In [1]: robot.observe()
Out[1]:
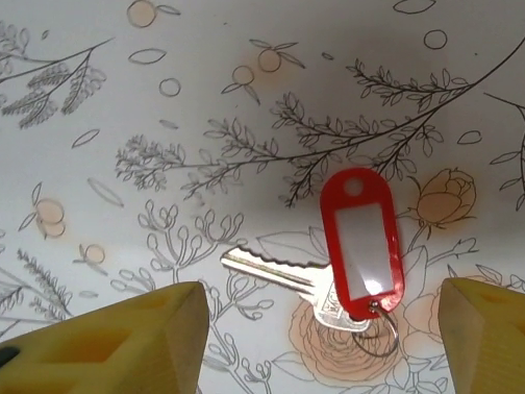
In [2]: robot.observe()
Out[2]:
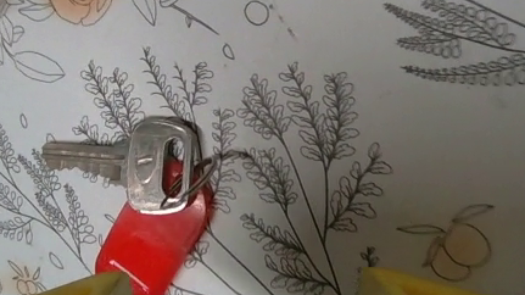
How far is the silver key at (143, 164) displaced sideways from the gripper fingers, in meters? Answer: About 0.03 metres to the left.
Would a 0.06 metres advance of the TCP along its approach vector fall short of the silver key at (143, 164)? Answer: Nope
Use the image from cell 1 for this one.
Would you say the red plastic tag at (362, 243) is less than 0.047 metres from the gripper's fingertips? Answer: Yep
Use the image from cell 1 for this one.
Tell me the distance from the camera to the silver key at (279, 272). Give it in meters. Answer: 0.13 metres, roughly.
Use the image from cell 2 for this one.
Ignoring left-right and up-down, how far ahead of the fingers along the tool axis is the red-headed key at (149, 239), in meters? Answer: 0.03 metres more.
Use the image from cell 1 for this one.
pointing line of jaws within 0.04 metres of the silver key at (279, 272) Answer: Yep
